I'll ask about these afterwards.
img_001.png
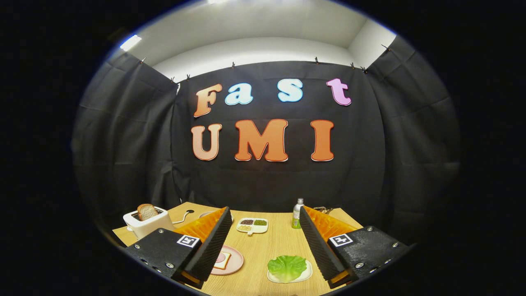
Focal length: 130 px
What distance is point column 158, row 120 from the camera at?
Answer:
954 millimetres
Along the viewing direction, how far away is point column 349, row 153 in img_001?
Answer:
830 millimetres
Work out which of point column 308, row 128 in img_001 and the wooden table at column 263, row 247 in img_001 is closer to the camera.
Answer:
The wooden table at column 263, row 247 in img_001
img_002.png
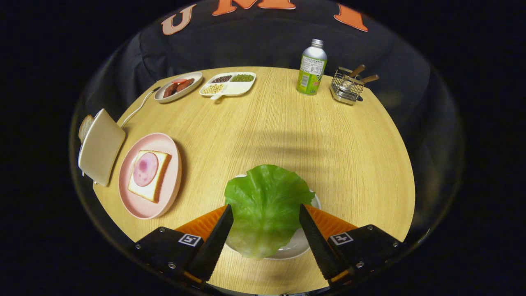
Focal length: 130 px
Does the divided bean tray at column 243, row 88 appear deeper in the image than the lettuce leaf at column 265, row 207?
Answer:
Yes
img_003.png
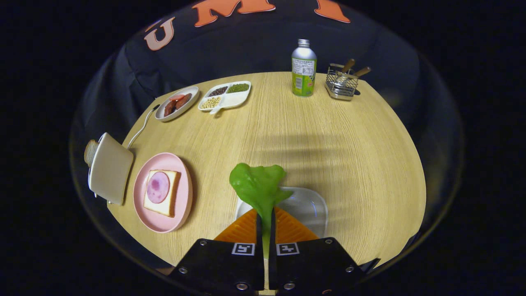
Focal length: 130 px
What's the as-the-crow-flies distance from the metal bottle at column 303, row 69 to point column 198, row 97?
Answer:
393 millimetres
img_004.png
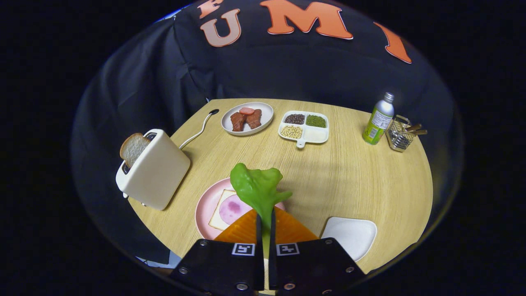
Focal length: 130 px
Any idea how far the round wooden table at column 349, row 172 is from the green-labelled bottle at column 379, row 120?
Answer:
190 millimetres
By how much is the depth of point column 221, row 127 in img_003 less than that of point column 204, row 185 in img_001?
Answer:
704 millimetres
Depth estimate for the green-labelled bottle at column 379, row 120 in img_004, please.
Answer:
262 millimetres
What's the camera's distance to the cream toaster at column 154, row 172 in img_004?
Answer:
245 millimetres
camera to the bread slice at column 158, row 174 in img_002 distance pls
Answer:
187 millimetres
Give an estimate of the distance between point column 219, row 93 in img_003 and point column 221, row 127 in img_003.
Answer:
178 millimetres
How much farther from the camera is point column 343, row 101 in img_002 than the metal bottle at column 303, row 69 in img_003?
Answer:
60 millimetres
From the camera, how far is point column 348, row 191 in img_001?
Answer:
813 millimetres
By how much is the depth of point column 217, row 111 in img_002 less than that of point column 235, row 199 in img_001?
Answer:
649 millimetres
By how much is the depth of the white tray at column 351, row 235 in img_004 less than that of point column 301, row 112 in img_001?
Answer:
715 millimetres
